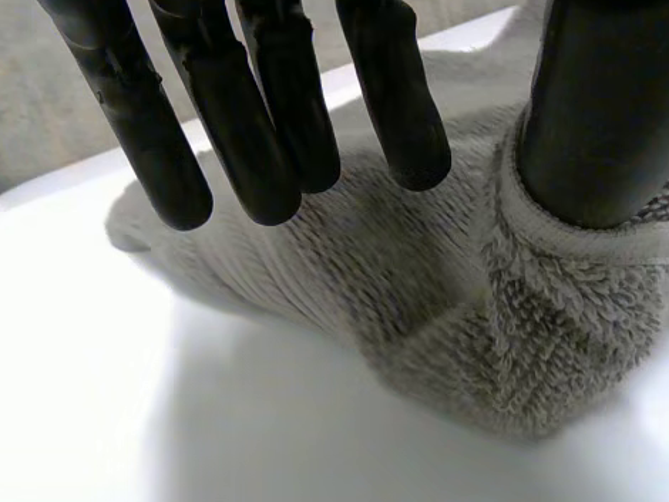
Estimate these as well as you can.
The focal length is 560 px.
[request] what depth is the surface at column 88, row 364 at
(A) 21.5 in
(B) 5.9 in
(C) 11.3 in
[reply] C
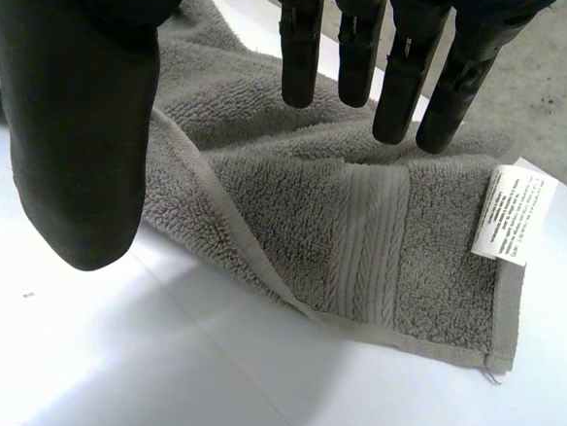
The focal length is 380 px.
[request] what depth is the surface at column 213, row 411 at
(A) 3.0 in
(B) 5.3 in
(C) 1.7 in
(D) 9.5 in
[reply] B
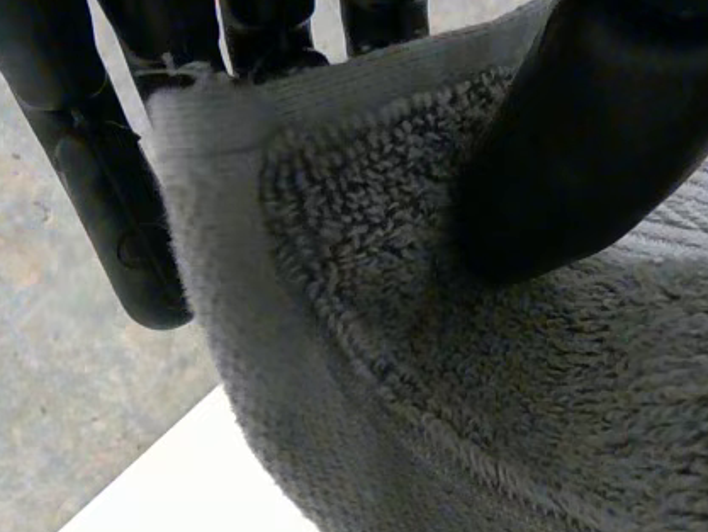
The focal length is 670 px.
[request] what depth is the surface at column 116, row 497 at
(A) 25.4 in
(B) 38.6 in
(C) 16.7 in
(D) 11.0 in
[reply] C
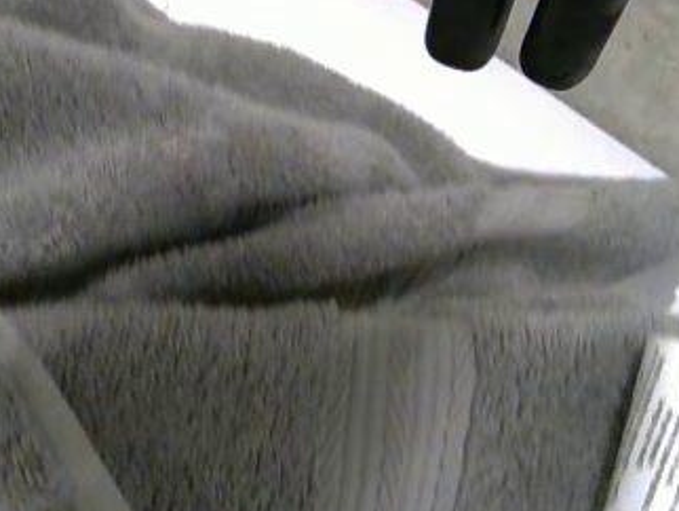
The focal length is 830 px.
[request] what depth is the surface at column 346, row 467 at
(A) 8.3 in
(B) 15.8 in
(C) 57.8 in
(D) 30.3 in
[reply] A
